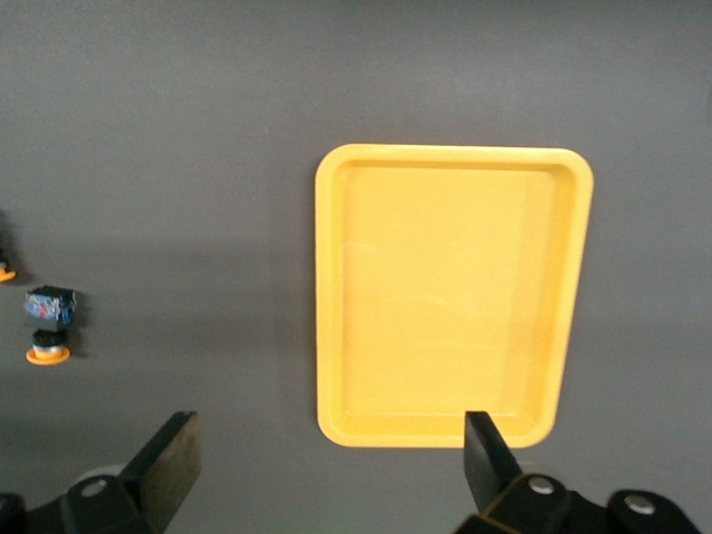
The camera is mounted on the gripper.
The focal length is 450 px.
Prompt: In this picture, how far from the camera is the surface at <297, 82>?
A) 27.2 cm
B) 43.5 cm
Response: B

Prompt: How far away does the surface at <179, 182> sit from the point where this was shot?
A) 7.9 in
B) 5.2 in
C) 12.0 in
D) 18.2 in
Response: D

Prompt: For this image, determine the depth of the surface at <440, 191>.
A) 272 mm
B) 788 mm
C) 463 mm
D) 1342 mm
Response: C

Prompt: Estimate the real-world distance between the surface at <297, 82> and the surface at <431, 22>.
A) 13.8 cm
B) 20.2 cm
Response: A

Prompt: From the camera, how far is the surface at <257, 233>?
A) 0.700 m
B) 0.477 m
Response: B

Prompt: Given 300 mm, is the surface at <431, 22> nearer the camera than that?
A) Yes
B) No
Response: B

